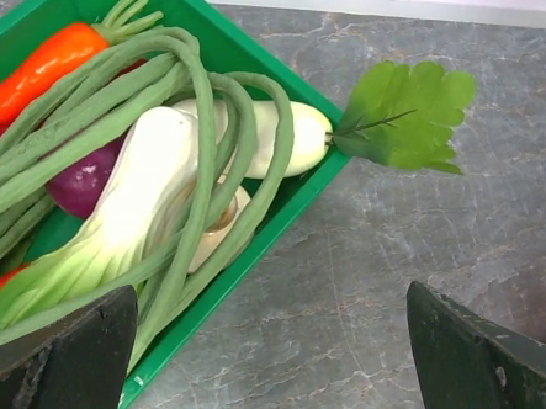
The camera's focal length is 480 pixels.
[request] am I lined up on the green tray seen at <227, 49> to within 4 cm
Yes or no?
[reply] no
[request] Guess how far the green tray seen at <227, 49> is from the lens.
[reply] The camera depth at the green tray seen at <227, 49> is 36.3 cm.
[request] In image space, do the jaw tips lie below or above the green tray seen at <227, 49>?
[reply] In the photo, the jaw tips are below the green tray seen at <227, 49>.
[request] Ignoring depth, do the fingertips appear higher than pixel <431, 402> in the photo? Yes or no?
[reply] Yes.
